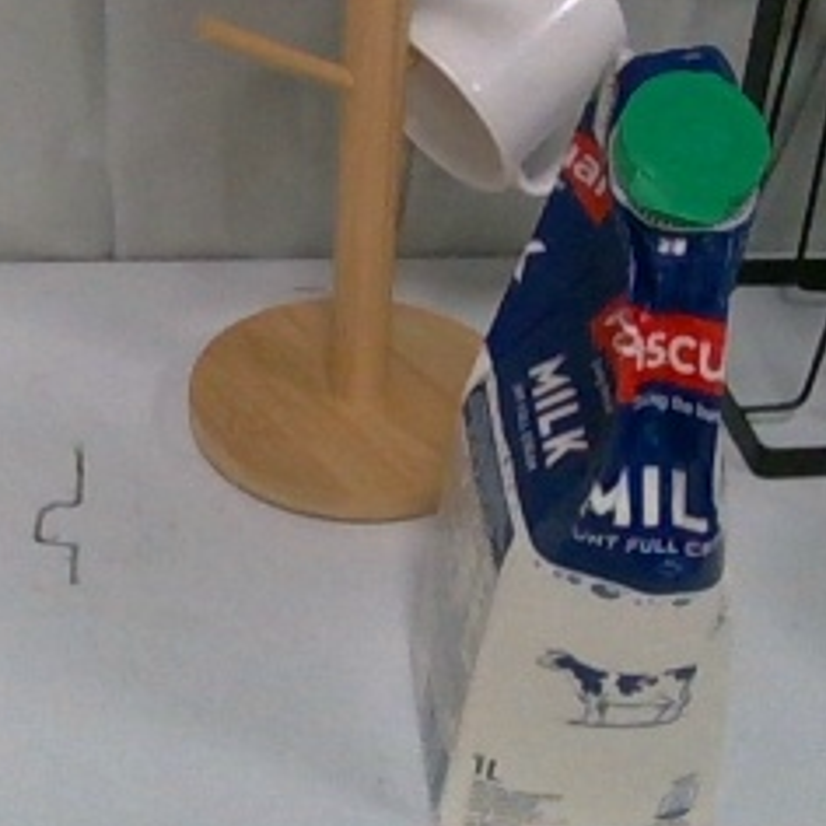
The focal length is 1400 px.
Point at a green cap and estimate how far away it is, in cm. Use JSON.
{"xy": [694, 138], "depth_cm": 27.3}
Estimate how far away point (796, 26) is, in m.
0.513
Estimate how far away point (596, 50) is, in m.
0.465
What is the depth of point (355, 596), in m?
0.446
